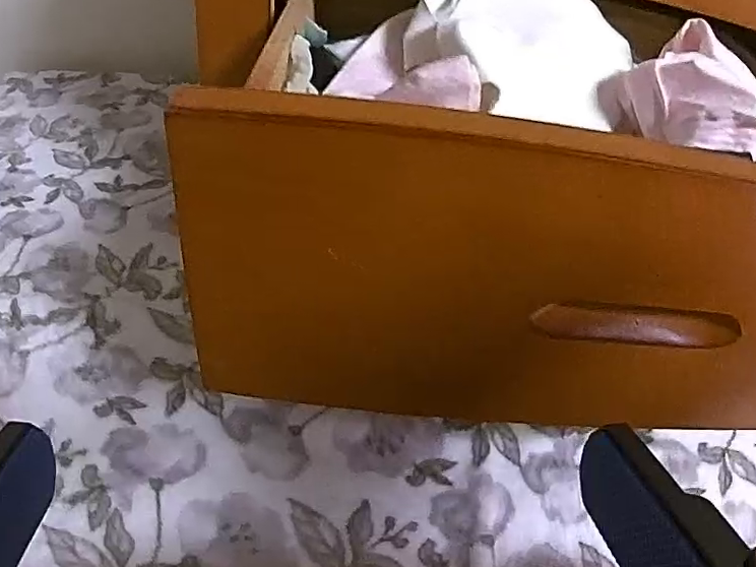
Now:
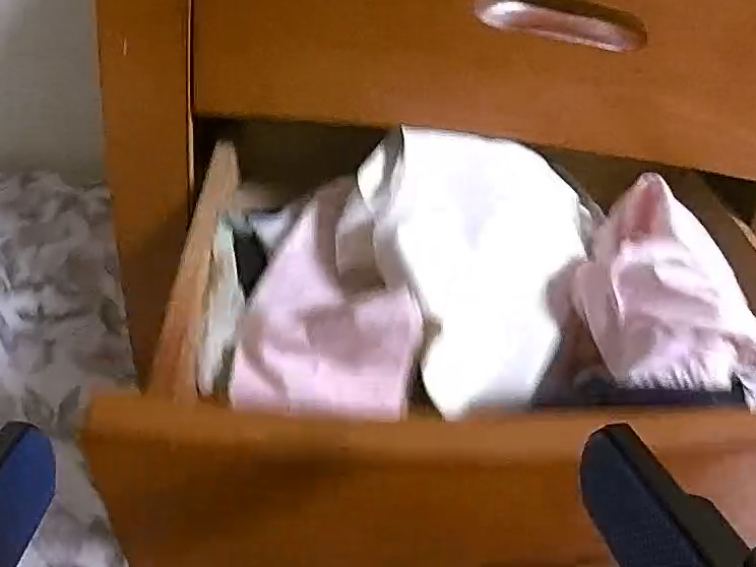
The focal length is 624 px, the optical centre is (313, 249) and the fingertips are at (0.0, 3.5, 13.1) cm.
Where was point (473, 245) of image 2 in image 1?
[528, 44]
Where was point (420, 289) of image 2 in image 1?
[479, 62]
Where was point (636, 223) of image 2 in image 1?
[681, 47]
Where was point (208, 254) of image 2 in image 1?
[287, 51]
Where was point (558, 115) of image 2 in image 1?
out of view
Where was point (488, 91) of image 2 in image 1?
out of view
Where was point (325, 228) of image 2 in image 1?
[393, 38]
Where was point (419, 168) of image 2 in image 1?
out of view
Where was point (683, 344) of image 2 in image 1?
[726, 132]
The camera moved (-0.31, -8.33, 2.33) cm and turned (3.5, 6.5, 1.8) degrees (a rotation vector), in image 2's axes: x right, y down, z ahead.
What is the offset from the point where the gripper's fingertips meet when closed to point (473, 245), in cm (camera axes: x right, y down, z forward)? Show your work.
In image 1: (528, 44)
Lens distortion: too large to triangulate
Estimated depth: about 27.5 cm
Right of the camera: about 7.2 cm
Down from the camera: about -0.2 cm
From the fingertips = (right, down, depth) - fingertips = (7.2, -0.2, 27.5) - (0.0, 3.5, 13.1) = (7.2, -3.7, 14.4) cm
Between the fingers? no
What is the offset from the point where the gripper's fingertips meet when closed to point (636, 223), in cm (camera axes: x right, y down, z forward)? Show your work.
In image 1: (681, 47)
Lens distortion: too large to triangulate
Estimated depth: about 30.8 cm
Right of the camera: about 17.6 cm
Down from the camera: about -1.5 cm
From the fingertips = (right, down, depth) - fingertips = (17.6, -1.5, 30.8) - (0.0, 3.5, 13.1) = (17.6, -5.0, 17.7) cm
Between the fingers? no
